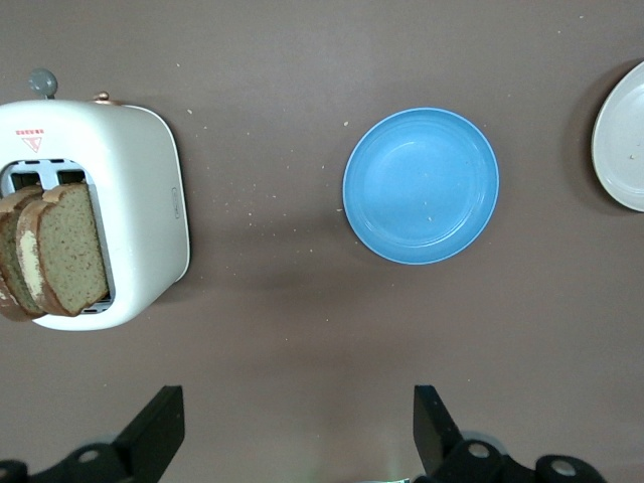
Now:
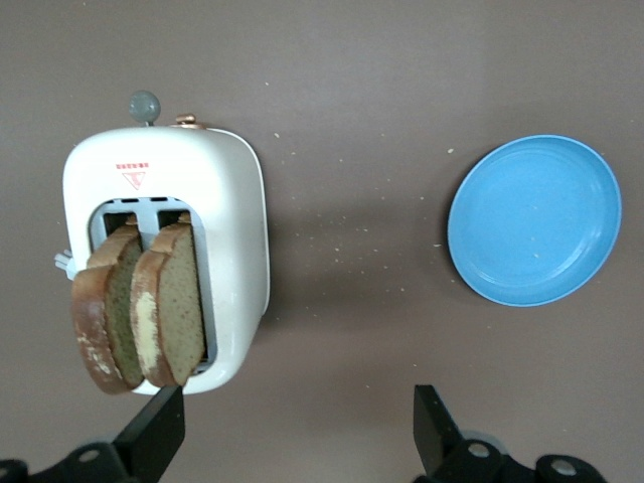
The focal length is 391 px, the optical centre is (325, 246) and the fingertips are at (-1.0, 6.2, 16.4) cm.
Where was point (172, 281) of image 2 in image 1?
[59, 225]
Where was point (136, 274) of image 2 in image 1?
[21, 217]
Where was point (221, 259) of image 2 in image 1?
[114, 212]
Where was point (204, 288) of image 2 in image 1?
[101, 236]
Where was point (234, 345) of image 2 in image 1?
[135, 288]
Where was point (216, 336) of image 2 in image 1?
[114, 278]
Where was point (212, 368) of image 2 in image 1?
[113, 306]
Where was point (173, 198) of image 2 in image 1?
[68, 160]
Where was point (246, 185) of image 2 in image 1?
[146, 153]
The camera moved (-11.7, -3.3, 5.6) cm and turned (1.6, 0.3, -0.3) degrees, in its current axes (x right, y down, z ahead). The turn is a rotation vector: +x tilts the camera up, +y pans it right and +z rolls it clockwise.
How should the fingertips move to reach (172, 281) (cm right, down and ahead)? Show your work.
Same point in image 1: (59, 225)
Lens distortion: small
With the camera's turn undone = (59, 225) rotated by (-1.6, -0.3, 0.3) degrees = (56, 234)
Shift in x = 56 - 172 = -116 px
Pixels from centre = 56 - 325 = -269 px
Depth = (focal length × move right - pixels from centre × move ahead) / shift = (391 × (-11.7) - (-269) × 5.6) / (-116) = (-4574.7 - (-1506.4)) / (-116) = -3068.3 / (-116) = 26.5 cm
Right of the camera = (x - centre x) × depth / focal length = (172 - 325) × 26.5 / 391 = -10.4 cm
Down from the camera = (y - centre y) × depth / focal length = (281 - 246) × 26.5 / 391 = 2.4 cm
From the fingertips = (right, down, depth) - fingertips = (-10.4, 2.4, 26.5) - (-1.0, 6.2, 16.4) = (-9.4, -3.8, 10.1) cm
Between the fingers? no
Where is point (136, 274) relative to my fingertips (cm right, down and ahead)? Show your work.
Same point in image 1: (21, 217)
Lens distortion: small
With the camera's turn undone = (21, 217) rotated by (-1.6, -0.3, 0.3) degrees = (18, 226)
Shift in x = 18 - 136 = -118 px
Pixels from centre = 18 - 325 = -307 px
Depth = (focal length × move right - pixels from centre × move ahead) / shift = (391 × (-11.7) - (-307) × 5.6) / (-118) = (-4574.7 - (-1719.2)) / (-118) = -2855.5 / (-118) = 24.2 cm
Right of the camera = (x - centre x) × depth / focal length = (136 - 325) × 24.2 / 391 = -11.7 cm
Down from the camera = (y - centre y) × depth / focal length = (274 - 246) × 24.2 / 391 = 1.7 cm
From the fingertips = (right, down, depth) - fingertips = (-11.7, 1.7, 24.2) - (-1.0, 6.2, 16.4) = (-10.7, -4.5, 7.8) cm
Between the fingers? no
